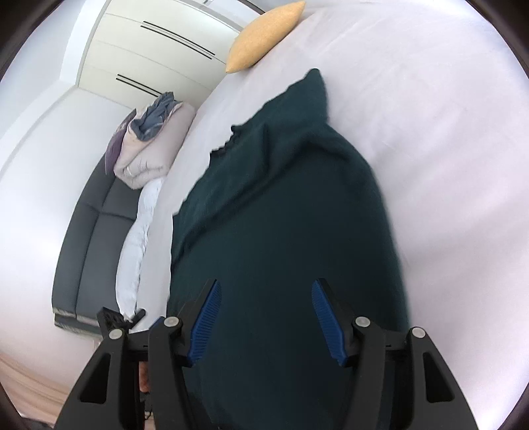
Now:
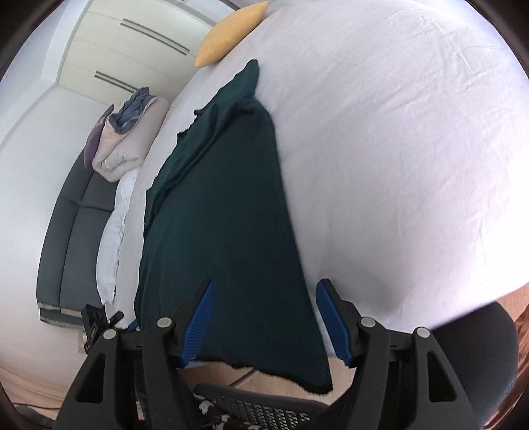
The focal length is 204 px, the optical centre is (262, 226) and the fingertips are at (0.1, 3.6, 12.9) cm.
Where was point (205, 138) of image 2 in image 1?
[257, 174]
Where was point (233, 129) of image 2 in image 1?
[302, 170]
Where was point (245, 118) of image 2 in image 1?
[323, 160]
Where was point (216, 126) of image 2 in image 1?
[272, 160]
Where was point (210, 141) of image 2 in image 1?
[265, 180]
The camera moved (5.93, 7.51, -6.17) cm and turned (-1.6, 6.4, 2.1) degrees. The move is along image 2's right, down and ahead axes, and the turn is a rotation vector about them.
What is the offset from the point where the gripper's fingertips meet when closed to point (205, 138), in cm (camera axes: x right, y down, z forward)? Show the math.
In image 1: (257, 174)
Lens distortion: too large to triangulate
Depth ≈ 30.3 cm
Right of the camera ≈ -9.4 cm
Down from the camera ≈ -14.4 cm
From the fingertips = (right, down, depth) − fingertips = (-9.4, -14.4, 30.3) − (0.1, 3.6, 12.9) = (-9.5, -18.0, 17.4) cm
Is that point where the fingertips would close? no
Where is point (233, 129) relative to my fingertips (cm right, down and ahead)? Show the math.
In image 1: (302, 170)
Lens distortion: too large to triangulate
Depth ≈ 25.3 cm
Right of the camera ≈ -4.0 cm
Down from the camera ≈ -13.2 cm
From the fingertips = (right, down, depth) − fingertips = (-4.0, -13.2, 25.3) − (0.1, 3.6, 12.9) = (-4.1, -16.8, 12.4) cm
Is that point where the fingertips would close? no
